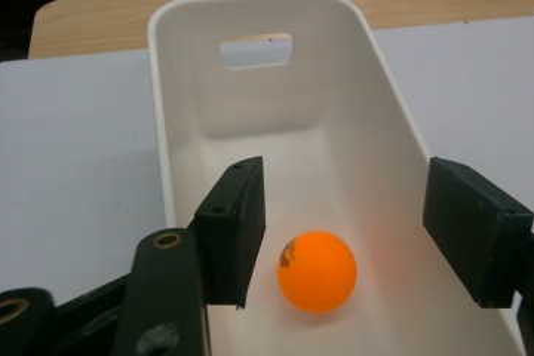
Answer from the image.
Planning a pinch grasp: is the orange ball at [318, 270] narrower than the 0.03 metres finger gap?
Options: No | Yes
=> No
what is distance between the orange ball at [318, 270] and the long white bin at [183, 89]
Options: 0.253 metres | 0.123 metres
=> 0.123 metres
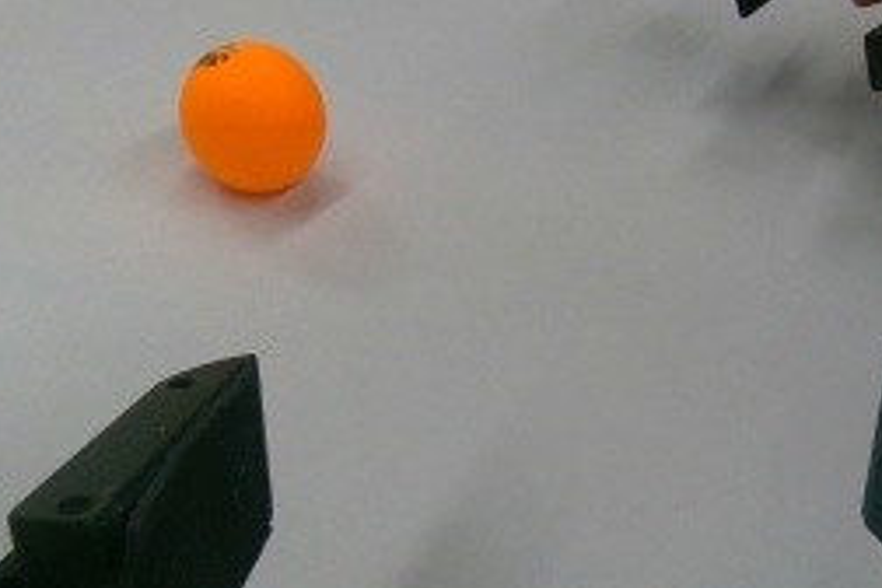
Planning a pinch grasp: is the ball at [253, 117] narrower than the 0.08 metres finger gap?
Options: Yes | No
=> Yes
